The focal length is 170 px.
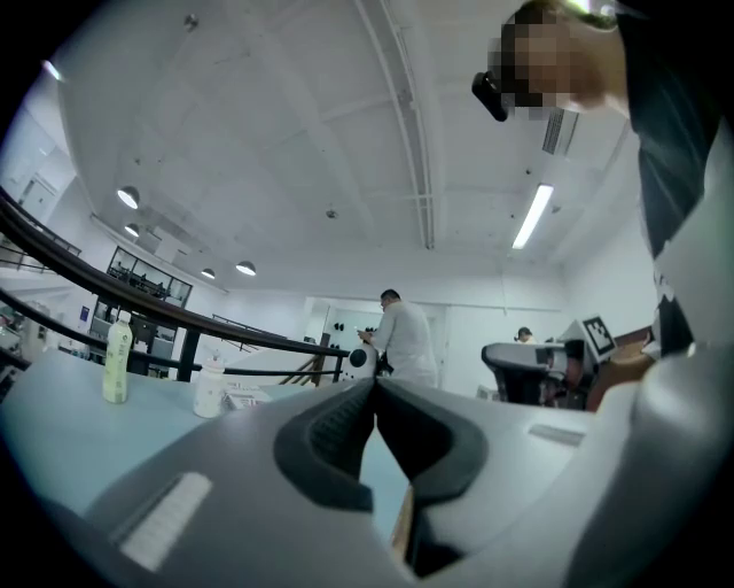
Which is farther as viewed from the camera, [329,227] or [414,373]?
[329,227]

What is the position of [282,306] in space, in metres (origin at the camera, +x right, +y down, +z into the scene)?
(-2.779, 0.394, 4.997)

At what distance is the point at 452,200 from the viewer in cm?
257.6

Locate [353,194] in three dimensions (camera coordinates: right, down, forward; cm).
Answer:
(-33.6, -180.1, 288.6)

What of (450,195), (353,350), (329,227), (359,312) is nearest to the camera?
(353,350)

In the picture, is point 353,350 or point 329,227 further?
point 329,227

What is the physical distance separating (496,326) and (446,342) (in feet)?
3.349

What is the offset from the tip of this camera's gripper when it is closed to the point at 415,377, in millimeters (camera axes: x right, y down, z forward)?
(358, 654, 1239)

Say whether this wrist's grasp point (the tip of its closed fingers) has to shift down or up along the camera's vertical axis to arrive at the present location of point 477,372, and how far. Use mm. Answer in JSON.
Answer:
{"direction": "down", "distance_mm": 1462}

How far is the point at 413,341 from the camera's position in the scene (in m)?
1.453

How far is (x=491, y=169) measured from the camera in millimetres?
1862

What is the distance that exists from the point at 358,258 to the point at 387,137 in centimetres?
278.6

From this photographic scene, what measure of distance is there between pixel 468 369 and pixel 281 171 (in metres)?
5.096

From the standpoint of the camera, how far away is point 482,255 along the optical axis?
3.336m

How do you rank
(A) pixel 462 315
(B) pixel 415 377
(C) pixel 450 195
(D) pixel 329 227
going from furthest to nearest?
(D) pixel 329 227, (A) pixel 462 315, (C) pixel 450 195, (B) pixel 415 377

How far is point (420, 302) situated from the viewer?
3.511 meters

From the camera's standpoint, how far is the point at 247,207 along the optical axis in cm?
336.5

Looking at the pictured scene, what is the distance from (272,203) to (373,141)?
262.7 cm

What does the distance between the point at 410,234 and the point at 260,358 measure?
377.2 cm

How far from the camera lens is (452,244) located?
3.608m

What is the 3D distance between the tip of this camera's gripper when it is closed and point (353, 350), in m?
1.668

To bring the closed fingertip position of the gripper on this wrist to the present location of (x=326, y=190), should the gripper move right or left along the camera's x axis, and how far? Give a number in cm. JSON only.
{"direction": "left", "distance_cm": 86.3}

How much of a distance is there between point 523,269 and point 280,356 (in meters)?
5.111

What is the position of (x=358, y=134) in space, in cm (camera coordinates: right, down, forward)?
(-19.2, -219.1, 188.6)

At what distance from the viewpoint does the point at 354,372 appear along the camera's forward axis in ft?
5.113

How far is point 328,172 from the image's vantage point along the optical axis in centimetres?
252.9
